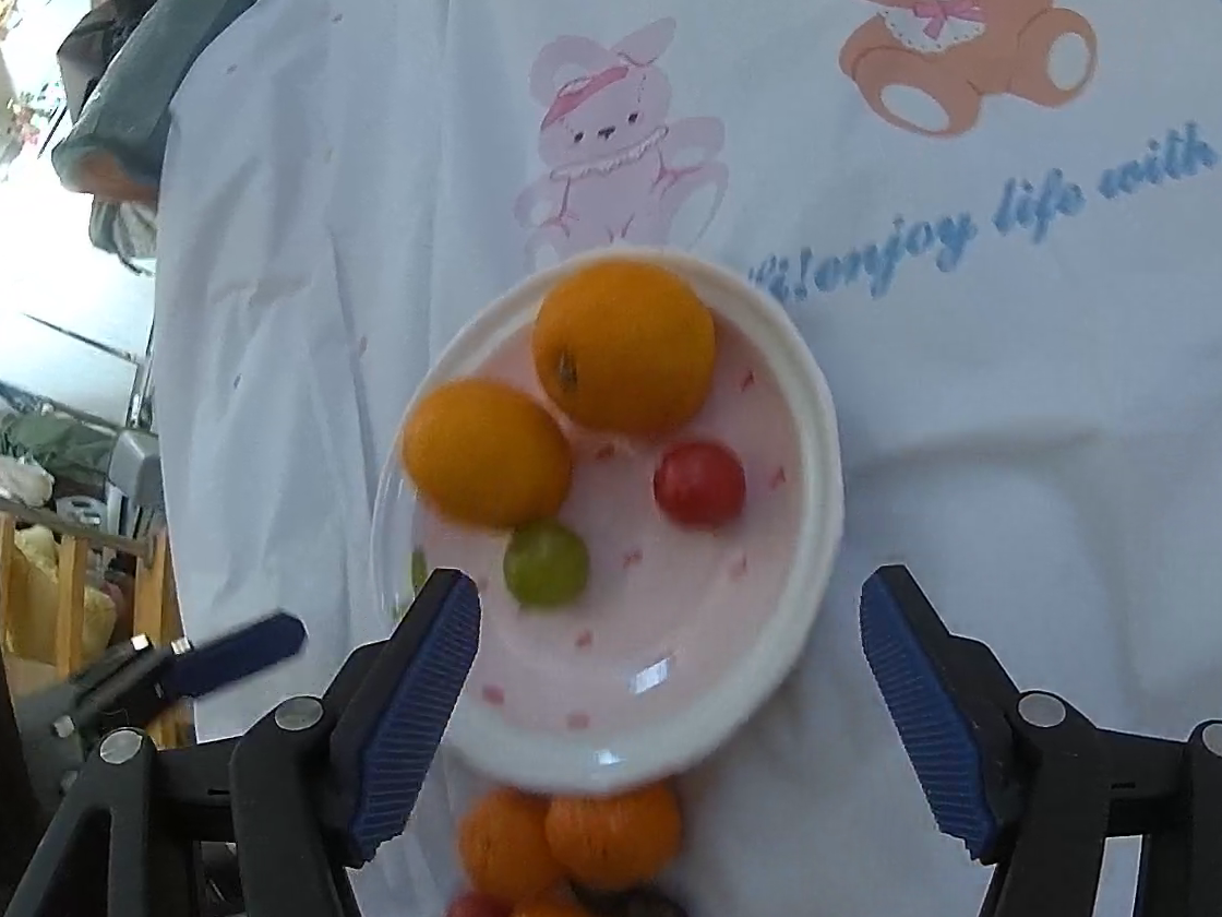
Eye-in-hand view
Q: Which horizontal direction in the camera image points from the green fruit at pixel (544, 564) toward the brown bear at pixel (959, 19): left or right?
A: Right
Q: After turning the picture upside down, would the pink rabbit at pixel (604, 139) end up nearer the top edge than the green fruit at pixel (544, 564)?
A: No
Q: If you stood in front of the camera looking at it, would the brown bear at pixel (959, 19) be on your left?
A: Yes
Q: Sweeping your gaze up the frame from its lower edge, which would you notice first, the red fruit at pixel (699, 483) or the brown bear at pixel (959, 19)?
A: The red fruit
